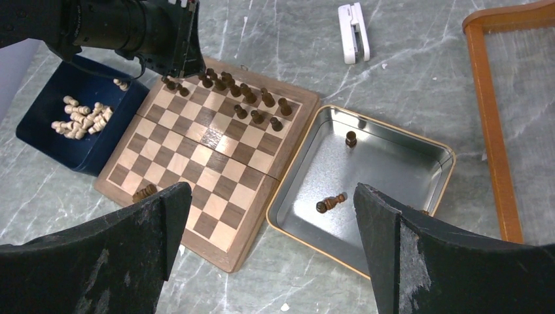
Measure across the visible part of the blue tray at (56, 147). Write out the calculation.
Real size ~ 18.3 cm
Edge pixels: (53, 158), (102, 77)
Size in pixels = sqrt((102 - 53)**2 + (158 - 77)**2) = 95 px
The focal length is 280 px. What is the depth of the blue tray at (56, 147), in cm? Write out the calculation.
Distance from the camera = focal length * real size / size in pixels = 280 * 18.3 / 95 = 53.9 cm
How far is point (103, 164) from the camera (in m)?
0.48
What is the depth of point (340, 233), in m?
0.39
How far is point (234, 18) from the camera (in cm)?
54.7
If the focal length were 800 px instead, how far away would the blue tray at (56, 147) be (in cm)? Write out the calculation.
Distance from the camera = focal length * real size / size in pixels = 800 * 18.3 / 95 = 154.1 cm
